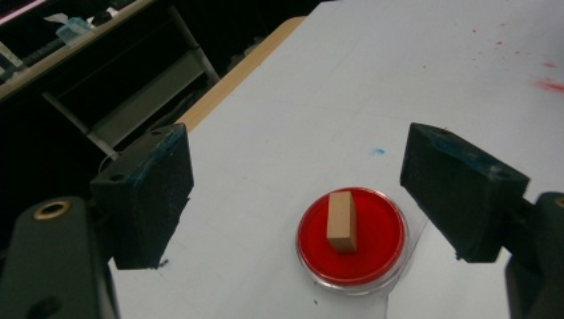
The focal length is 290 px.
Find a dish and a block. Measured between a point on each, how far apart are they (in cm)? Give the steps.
Dish: pixel (373, 247), depth ≈ 19.1 cm
Block: pixel (342, 221), depth ≈ 18.5 cm
Gap across the image ≈ 2.9 cm
Depth gap = 19.1 − 18.5 = 0.6 cm
Distance = √(gap across the image² + depth gap²) = √(2.9² + 0.6²) = 3.0 cm
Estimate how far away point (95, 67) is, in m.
1.347
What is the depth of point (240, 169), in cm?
31.7
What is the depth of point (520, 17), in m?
0.309
